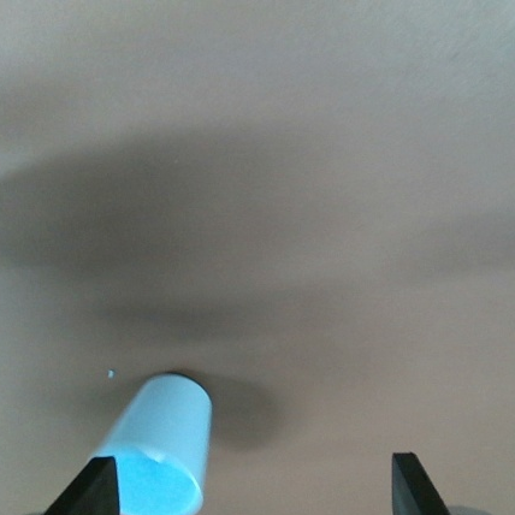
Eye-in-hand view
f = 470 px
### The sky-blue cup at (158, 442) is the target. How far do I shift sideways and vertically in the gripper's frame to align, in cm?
In the gripper's own frame, pointing the fingers straight at the sky-blue cup at (158, 442) calls for a shift of 6.7 cm to the left and 4.6 cm down.

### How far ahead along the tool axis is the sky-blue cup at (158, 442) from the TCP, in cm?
Still 11.5 cm.

